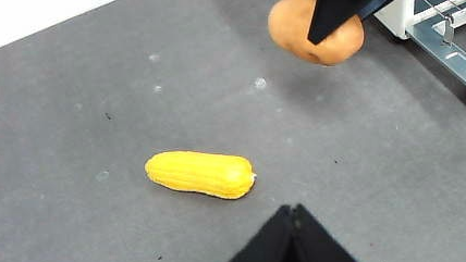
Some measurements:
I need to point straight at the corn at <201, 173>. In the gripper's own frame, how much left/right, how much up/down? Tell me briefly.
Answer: You'd move 9.9 centimeters left and 17.2 centimeters down.
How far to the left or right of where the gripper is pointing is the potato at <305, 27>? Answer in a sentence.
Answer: Centering the tool tip on the potato at <305, 27> calls for a sideways translation of 1.3 centimeters right.
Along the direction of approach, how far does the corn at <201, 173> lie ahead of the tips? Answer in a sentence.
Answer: Moving straight along its axis, the tool tip reaches the level of the corn at <201, 173> after 38.2 centimeters.
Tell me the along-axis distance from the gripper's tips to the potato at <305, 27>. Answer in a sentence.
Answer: To be level with the potato at <305, 27>, the gripper must still advance 37.2 centimeters.
